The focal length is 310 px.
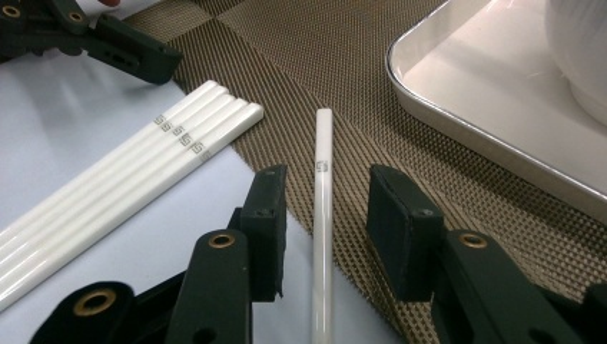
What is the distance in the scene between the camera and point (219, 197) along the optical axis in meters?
0.131

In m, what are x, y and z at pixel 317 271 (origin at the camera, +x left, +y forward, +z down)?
(-0.005, 0.109, 0.035)

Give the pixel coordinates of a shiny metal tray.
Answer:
[458,108]

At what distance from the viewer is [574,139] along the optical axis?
0.410 feet

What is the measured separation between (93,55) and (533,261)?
0.669ft

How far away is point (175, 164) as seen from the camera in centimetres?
13.5

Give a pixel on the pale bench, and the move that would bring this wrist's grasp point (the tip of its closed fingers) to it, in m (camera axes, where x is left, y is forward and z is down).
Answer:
[215,187], offset (0.046, 0.022, 0.000)

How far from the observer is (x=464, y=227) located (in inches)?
4.46

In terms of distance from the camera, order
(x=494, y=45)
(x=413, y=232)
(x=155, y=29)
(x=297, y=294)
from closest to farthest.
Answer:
(x=413, y=232) < (x=297, y=294) < (x=494, y=45) < (x=155, y=29)

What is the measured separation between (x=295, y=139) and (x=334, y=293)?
69 mm

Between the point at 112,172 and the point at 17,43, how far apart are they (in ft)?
0.209

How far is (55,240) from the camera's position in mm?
123

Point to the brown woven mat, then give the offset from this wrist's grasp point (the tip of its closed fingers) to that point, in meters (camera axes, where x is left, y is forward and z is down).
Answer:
(301, 65), offset (0.010, 0.059, -0.065)

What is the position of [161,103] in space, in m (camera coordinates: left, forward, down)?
(0.076, 0.166, -0.036)

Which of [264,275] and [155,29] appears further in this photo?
[155,29]

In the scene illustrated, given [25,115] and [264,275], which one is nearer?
[264,275]

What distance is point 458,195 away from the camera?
0.120 meters

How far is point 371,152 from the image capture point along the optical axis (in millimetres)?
135

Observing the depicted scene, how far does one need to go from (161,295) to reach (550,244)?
0.122 meters

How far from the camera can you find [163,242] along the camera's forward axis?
0.123 metres
